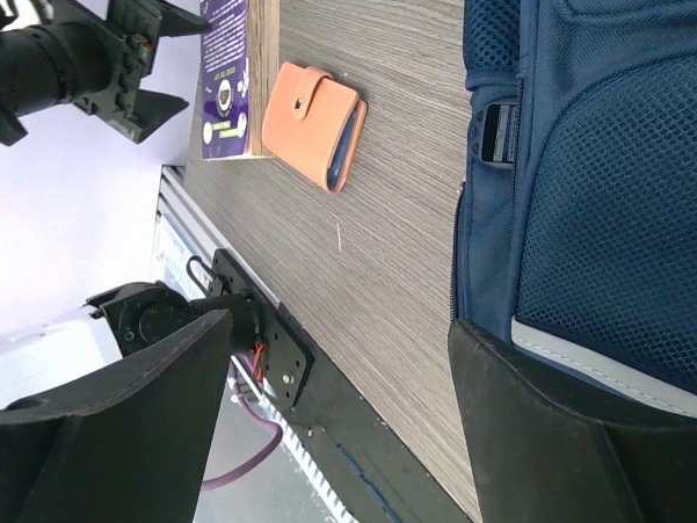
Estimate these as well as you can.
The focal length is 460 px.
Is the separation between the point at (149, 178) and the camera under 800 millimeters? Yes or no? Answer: yes
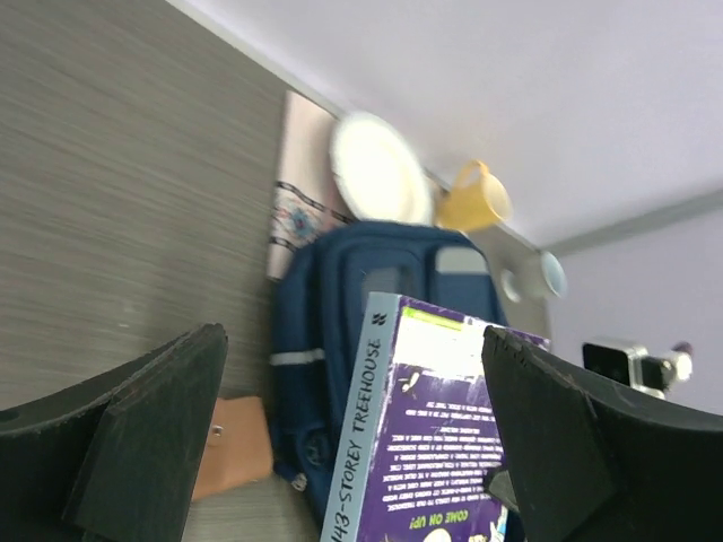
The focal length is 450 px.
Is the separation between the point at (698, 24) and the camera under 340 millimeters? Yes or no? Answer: no
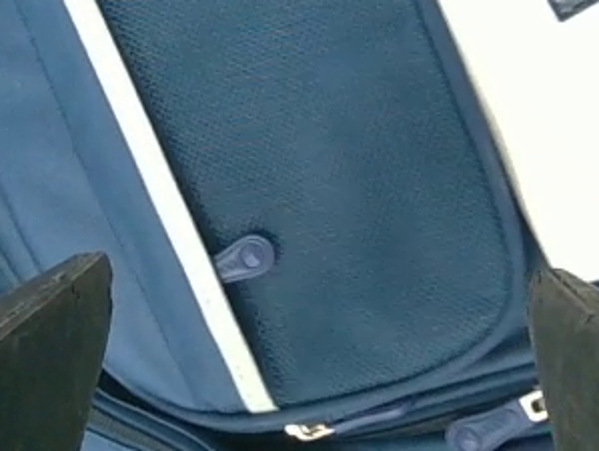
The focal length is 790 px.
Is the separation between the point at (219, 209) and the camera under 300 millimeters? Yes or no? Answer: yes
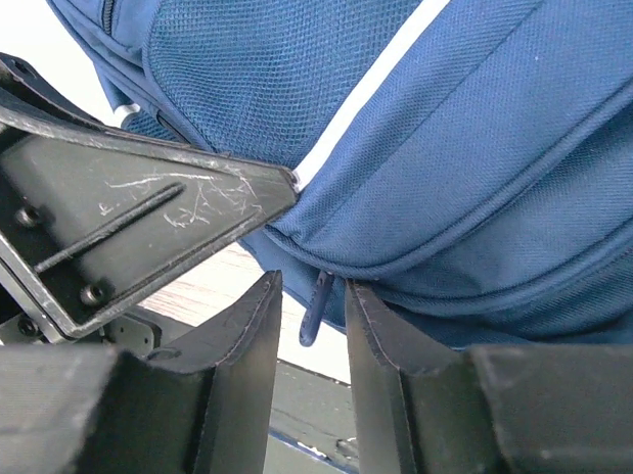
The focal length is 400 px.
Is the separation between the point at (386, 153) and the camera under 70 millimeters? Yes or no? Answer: no
